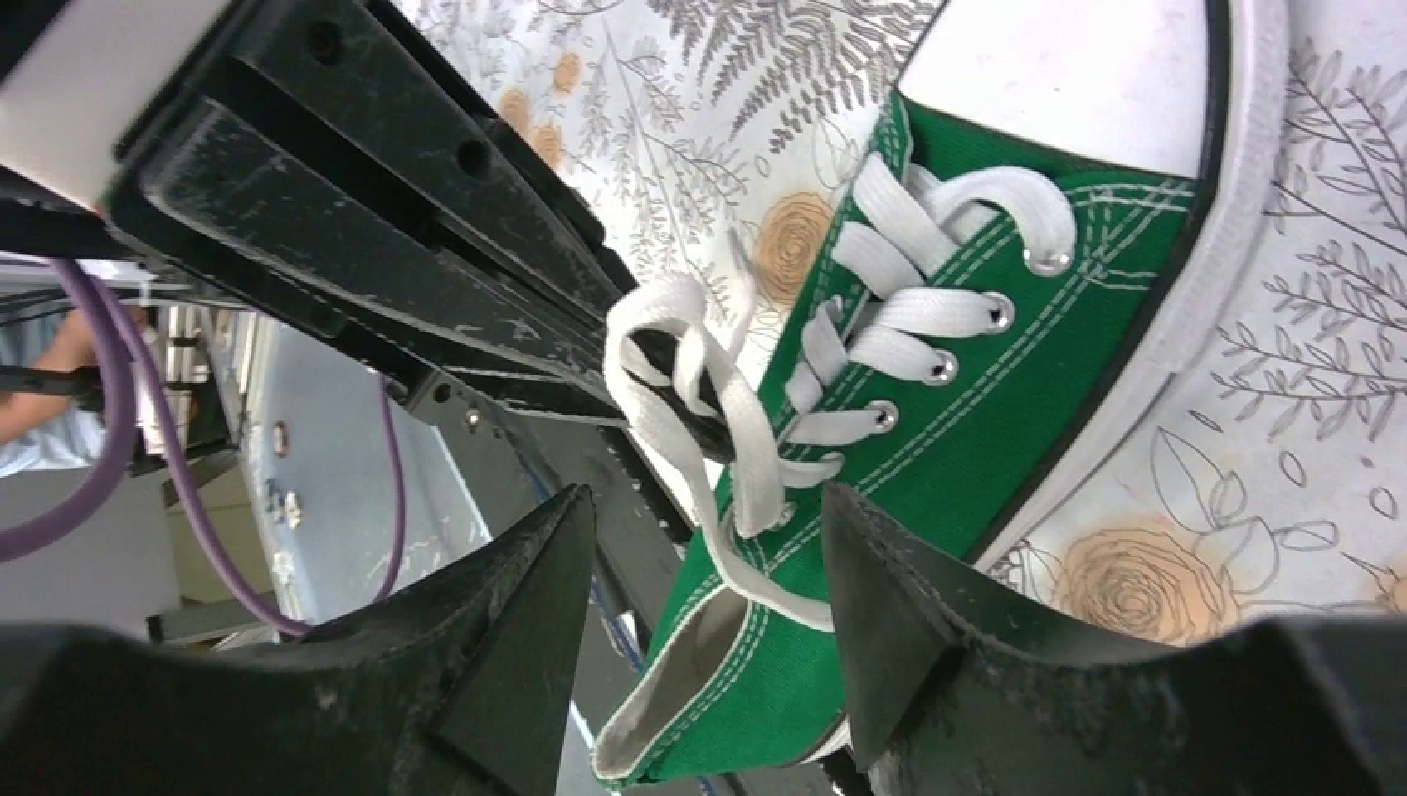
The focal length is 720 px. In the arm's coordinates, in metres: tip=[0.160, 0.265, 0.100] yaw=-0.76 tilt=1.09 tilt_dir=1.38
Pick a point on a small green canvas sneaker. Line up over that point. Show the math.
Small green canvas sneaker: at (1047, 224)
Spot straight below the gripper: (755, 486)
Error right in the image ≈ 0.050 m
Error up in the image ≈ 0.055 m
Image right, in the arm's axes = (cos(yaw), sin(yaw)) = (cos(-0.76), sin(-0.76)) = (0.725, -0.689)
Image up, in the arm's axes = (-sin(yaw), cos(yaw)) = (0.689, 0.725)
Move = error right × image right + error up × image up = 0.050 × (0.725, -0.689) + 0.055 × (0.689, 0.725) = (0.074, 0.005) m
New position = tip + move = (0.160, 0.265) + (0.074, 0.005) = (0.234, 0.270) m
Length of the move = √(0.074² + 0.005²) = 0.074 m
Already lined up (within 0.02 m)? 0.074 ≥ 0.02, so no
